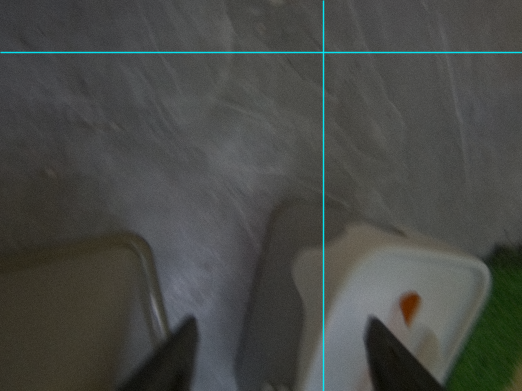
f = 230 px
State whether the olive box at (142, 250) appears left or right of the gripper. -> Left
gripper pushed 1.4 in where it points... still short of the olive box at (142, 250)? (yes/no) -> Yes
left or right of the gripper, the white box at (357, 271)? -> Right
